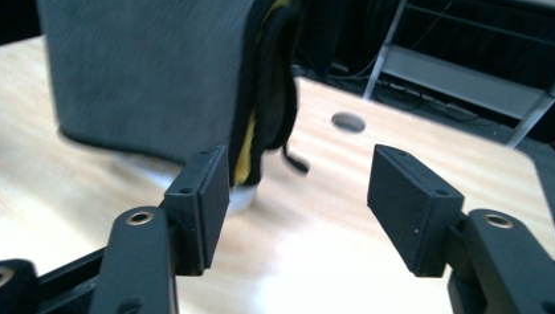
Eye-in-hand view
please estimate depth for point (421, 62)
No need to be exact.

Around 146 centimeters.

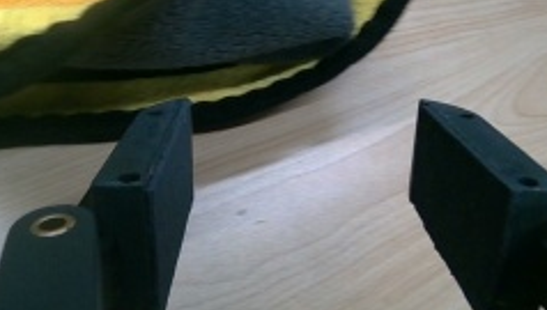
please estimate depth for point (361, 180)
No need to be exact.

Around 18 centimeters.

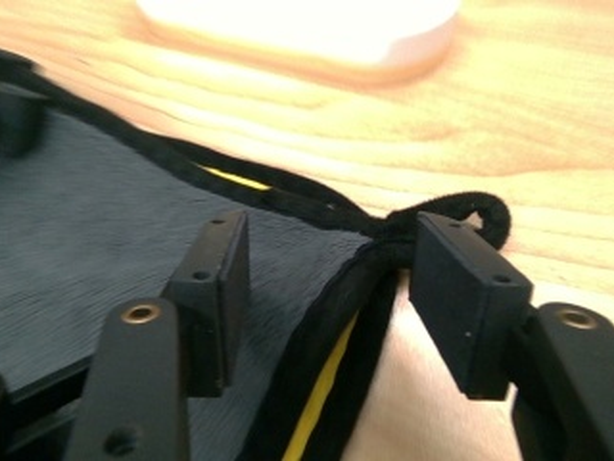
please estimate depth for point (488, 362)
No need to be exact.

Around 7 centimeters.

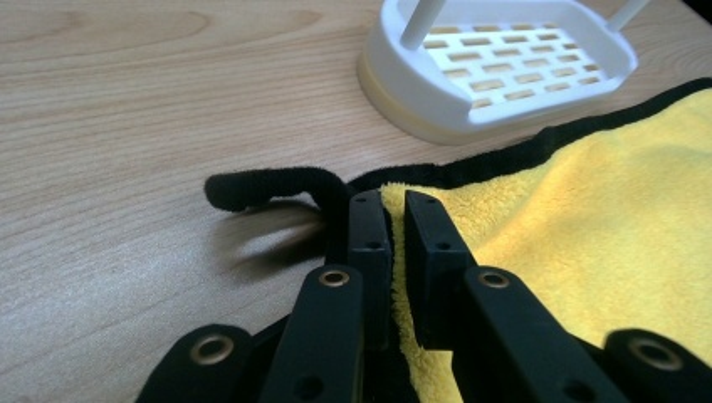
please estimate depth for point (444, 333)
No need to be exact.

Around 8 centimeters.

